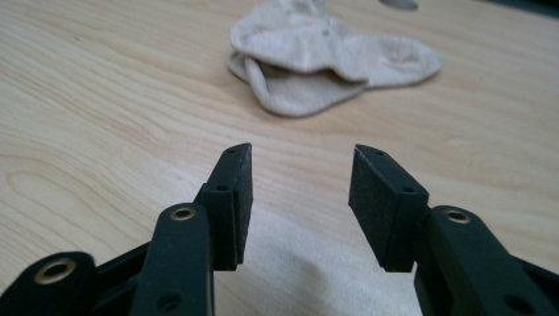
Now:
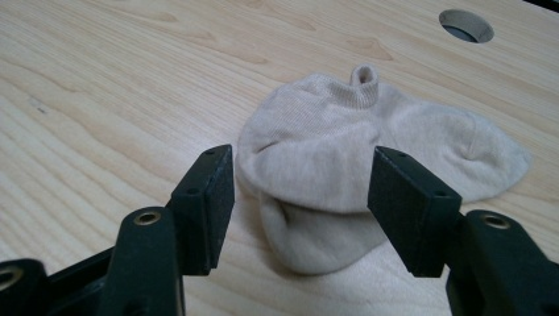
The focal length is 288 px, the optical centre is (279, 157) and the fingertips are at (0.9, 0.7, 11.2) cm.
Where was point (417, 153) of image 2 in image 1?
[360, 58]
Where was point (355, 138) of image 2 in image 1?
[311, 32]
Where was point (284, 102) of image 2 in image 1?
[261, 9]
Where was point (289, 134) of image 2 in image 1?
[264, 28]
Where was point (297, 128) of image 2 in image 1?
[270, 24]
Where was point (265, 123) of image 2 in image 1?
[247, 20]
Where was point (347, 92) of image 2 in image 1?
[304, 6]
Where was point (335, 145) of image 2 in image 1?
[298, 34]
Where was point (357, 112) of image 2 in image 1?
[312, 19]
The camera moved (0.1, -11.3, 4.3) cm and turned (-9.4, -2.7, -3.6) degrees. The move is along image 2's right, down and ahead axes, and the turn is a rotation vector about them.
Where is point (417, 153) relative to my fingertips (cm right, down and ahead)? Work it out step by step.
In image 1: (360, 58)
Lens distortion: small
Corrected for the turn = (360, 58) rotated by (9.4, 2.7, 3.6) degrees = (390, 6)
Shift in y = 6 - 153 = -147 px
Pixels from centre = 6 - 157 = -151 px
Depth = (focal length * move down - pixels from centre * move ahead) / shift = (288 * (-11.3) - (-151) * 4.3) / (-147) = (-3254.4 - (-649.3)) / (-147) = -2605.1 / (-147) = 17.7 cm
Right of the camera = (x - centre x) * depth / focal length = (417 - 279) * 17.7 / 288 = 8.5 cm
Down from the camera = (y - centre y) * depth / focal length = (153 - 157) * 17.7 / 288 = -0.2 cm
Offset = (right, down, depth) - fingertips = (8.5, -0.2, 17.7) - (0.9, 0.7, 11.2) = (7.6, -0.9, 6.5) cm
Between the fingers? no
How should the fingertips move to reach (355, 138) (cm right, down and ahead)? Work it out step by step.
In image 1: (311, 32)
Lens distortion: small
Corrected for the turn = (311, 32) rotated by (9.4, 2.7, 3.6) degrees = (339, -27)
Shift in y = -27 - 138 = -165 px
Pixels from centre = -27 - 157 = -184 px
Depth = (focal length * move down - pixels from centre * move ahead) / shift = (288 * (-11.3) - (-184) * 4.3) / (-165) = (-3254.4 - (-791.2)) / (-165) = -2463.2 / (-165) = 14.9 cm
Right of the camera = (x - centre x) * depth / focal length = (355 - 279) * 14.9 / 288 = 3.9 cm
Down from the camera = (y - centre y) * depth / focal length = (138 - 157) * 14.9 / 288 = -1.0 cm
Offset = (right, down, depth) - fingertips = (3.9, -1.0, 14.9) - (0.9, 0.7, 11.2) = (3.0, -1.7, 3.7) cm
Between the fingers? no
